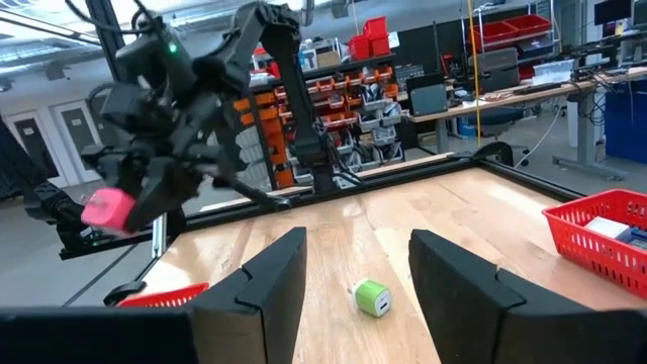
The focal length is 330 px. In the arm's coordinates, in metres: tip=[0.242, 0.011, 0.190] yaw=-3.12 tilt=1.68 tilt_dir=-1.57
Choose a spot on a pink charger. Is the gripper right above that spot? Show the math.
Pink charger: pixel (111, 203)
Spot straight below the gripper: below the image
Offset right in the image ≈ -0.218 m
Offset up in the image ≈ 0.194 m
Image right, in the arm's axes = (cos(yaw), sin(yaw)) = (cos(-3.12), sin(-3.12)) = (-1.000, -0.022)
Image up, in the arm's axes = (-sin(yaw), cos(yaw)) = (0.022, -1.000)
Move = offset right × image right + offset up × image up = -0.218 × (-1.000, -0.022) + 0.194 × (0.022, -1.000) = (0.222, -0.189) m
Goal = tip + move = (0.242, 0.011) + (0.222, -0.189) = (0.464, -0.178) m
Length of the move = √(0.222² + (-0.189)²) = 0.292 m
Lined up (within 0.02 m)? 0.292 ≥ 0.02, so no
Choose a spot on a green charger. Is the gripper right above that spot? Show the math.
Green charger: pixel (369, 292)
Spot straight below the gripper: below the image
Offset right in the image ≈ 0.002 m
Offset up in the image ≈ 0.219 m
Image right, in the arm's axes = (cos(yaw), sin(yaw)) = (cos(-3.12), sin(-3.12)) = (-1.000, -0.022)
Image up, in the arm's axes = (-sin(yaw), cos(yaw)) = (0.022, -1.000)
Move = offset right × image right + offset up × image up = 0.002 × (-1.000, -0.022) + 0.219 × (0.022, -1.000) = (0.003, -0.219) m
Goal = tip + move = (0.242, 0.011) + (0.003, -0.219) = (0.245, -0.208) m
Length of the move = √(0.003² + (-0.219)²) = 0.219 m
Lined up (within 0.02 m)? 0.219 ≥ 0.02, so no
